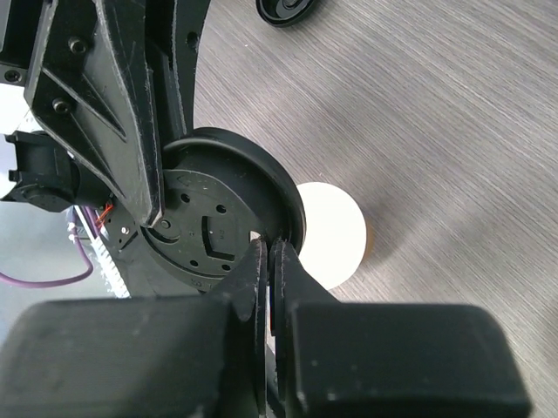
the point at (61,193) or the point at (506,70) farther away: The point at (61,193)
depth of the point at (434,196): 32.3 cm
distance from camera to the point at (324,336): 3.2 cm
deeper object, the point at (246,65) vs the point at (506,227): The point at (246,65)
the point at (221,272) distance to camera: 16.0 cm
estimated 3D distance, the point at (506,70) to the point at (61,193): 51.1 cm
